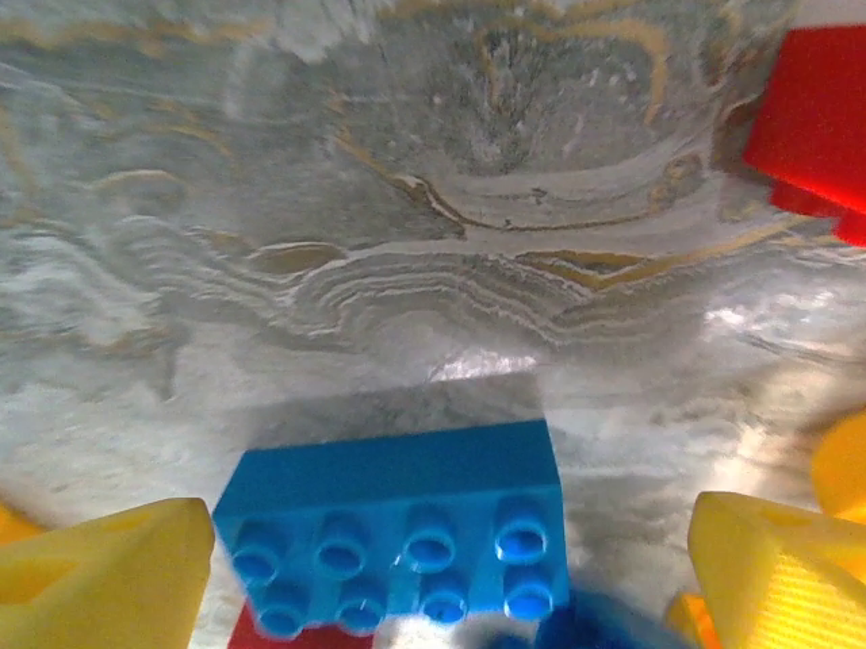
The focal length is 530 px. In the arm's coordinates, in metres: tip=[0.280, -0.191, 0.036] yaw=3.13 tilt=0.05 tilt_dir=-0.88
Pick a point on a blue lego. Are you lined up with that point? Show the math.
Blue lego: pixel (437, 526)
Where the gripper would land: (447, 523)
Gap right in the image ≈ -0.002 m
Gap up in the image ≈ 0.001 m
Image right, in the arm's axes = (cos(yaw), sin(yaw)) = (cos(3.13), sin(3.13)) = (-1.000, 0.012)
Image up, in the arm's axes = (-sin(yaw), cos(yaw)) = (-0.012, -1.000)
Move = gap right × image right + gap up × image up = -0.002 × (-1.000, 0.012) + 0.001 × (-0.012, -1.000) = (0.002, -0.001) m
Goal = tip + move = (0.280, -0.191) + (0.002, -0.001) = (0.282, -0.192) m
Distance to move = √(0.002² + (-0.001)²) = 0.002 m
Lined up (within 0.02 m)? 0.002 < 0.02, so yes
